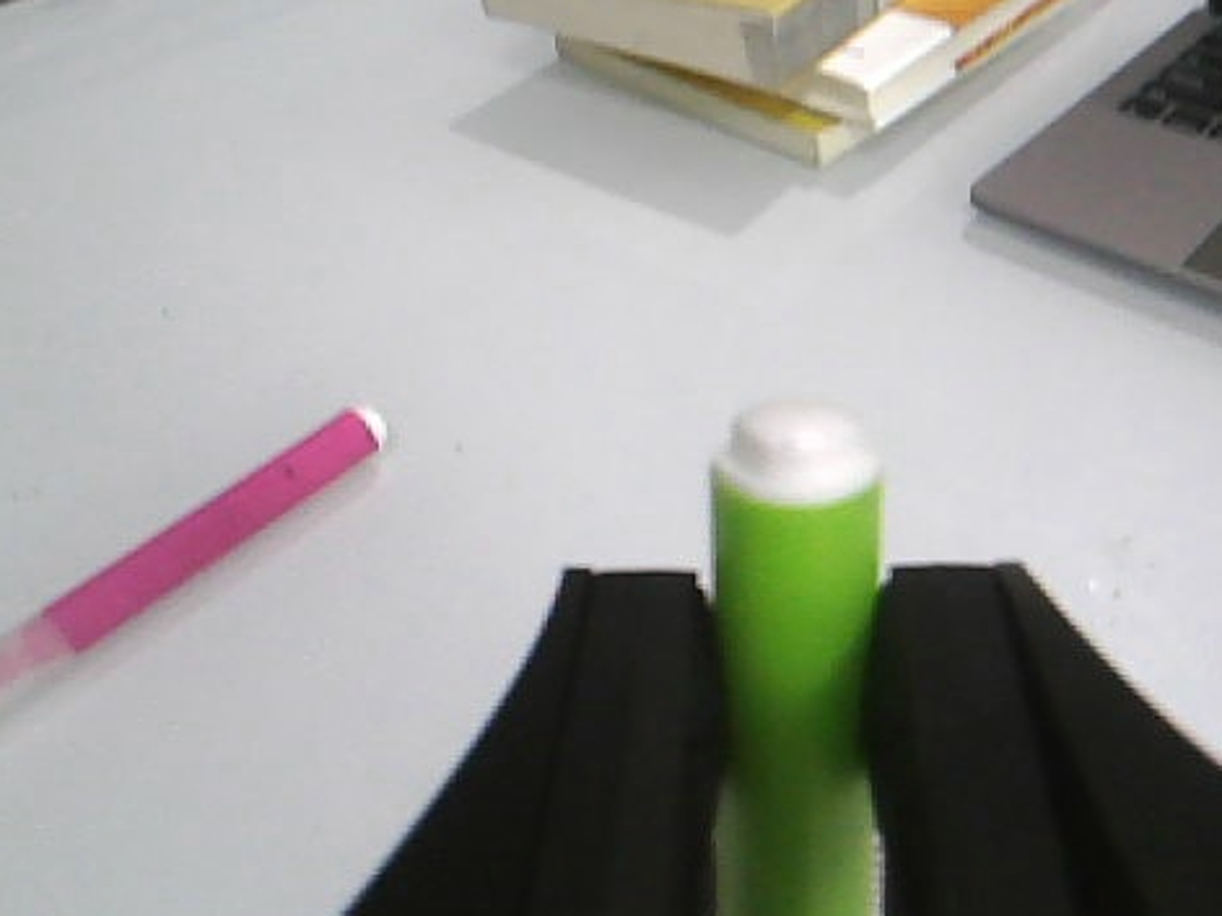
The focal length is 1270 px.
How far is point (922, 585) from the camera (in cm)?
11.3
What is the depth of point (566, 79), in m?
0.560
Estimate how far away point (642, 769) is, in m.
0.087
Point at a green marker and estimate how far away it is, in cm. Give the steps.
Position in the image: (795, 476)
Edge pixels: (727, 686), (860, 686)
Apparent size = 860 - 727 = 133 px
Physical size ≈ 1.1 cm
Distance from the camera = focal length · physical size / apparent size = 1270 · 1.1 / 133 = 10.5 cm
